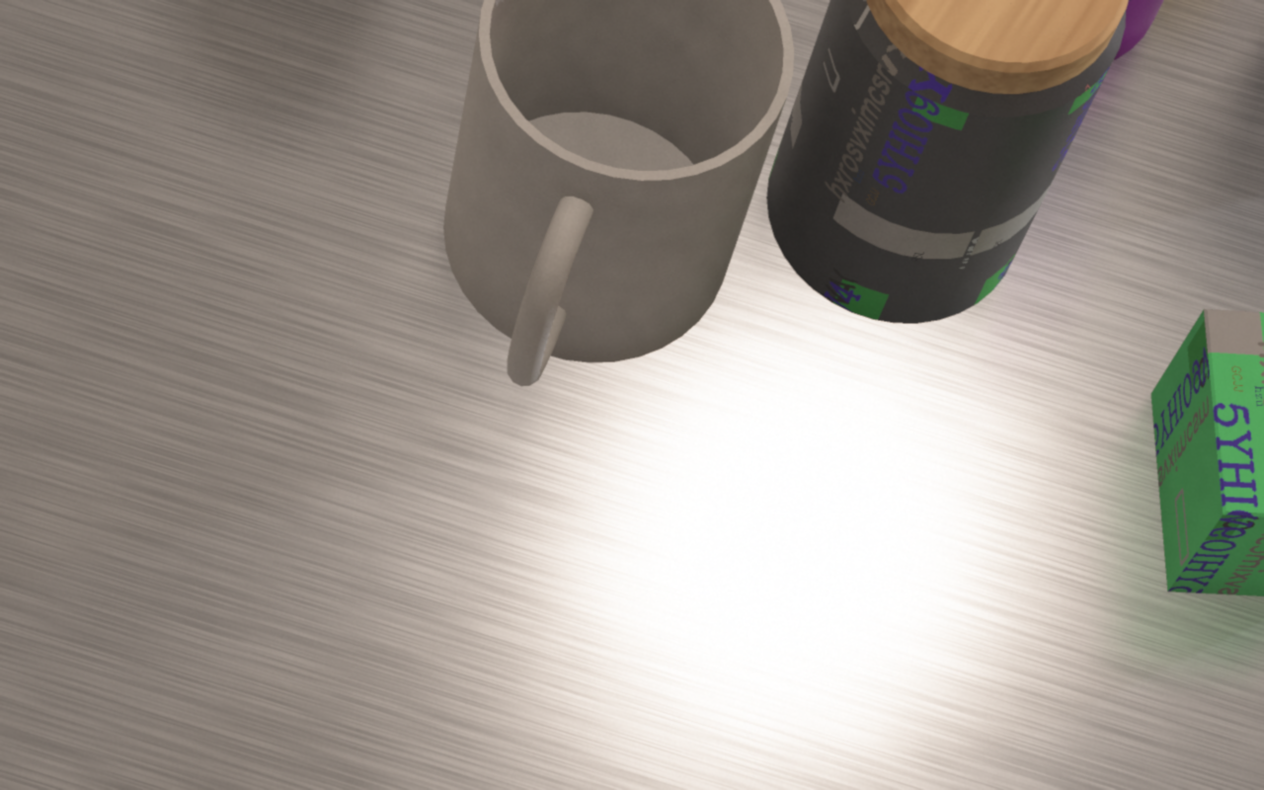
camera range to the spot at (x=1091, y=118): 1087 mm
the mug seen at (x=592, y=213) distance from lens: 942 mm
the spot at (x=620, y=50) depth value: 1024 mm
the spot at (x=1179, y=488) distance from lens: 1008 mm
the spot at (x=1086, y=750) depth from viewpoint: 989 mm
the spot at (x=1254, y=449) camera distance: 974 mm
